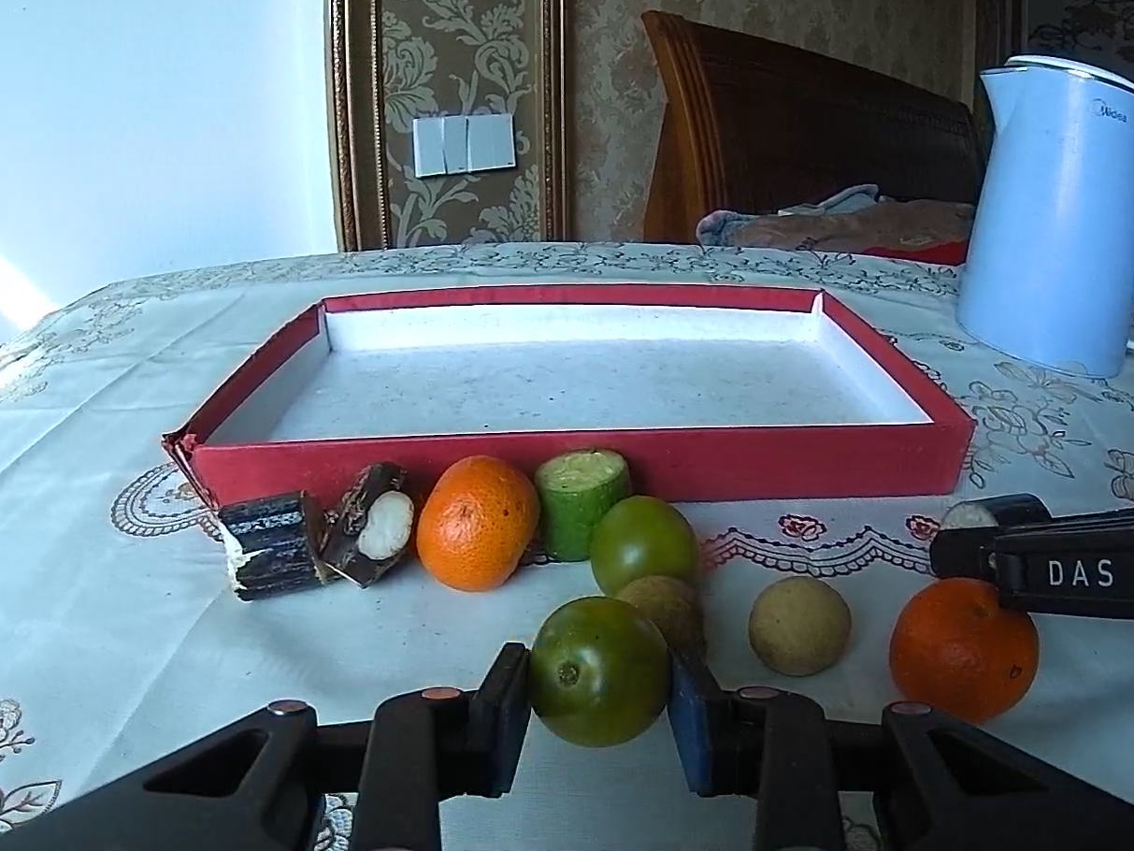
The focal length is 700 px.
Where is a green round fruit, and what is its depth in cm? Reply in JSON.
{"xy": [597, 665], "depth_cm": 13.9}
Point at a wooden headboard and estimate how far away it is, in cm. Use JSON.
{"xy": [769, 125], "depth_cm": 131.2}
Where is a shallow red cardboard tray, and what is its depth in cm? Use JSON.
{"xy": [821, 446], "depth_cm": 25.6}
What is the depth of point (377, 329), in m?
0.41
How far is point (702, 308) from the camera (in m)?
0.42
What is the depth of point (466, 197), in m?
1.00
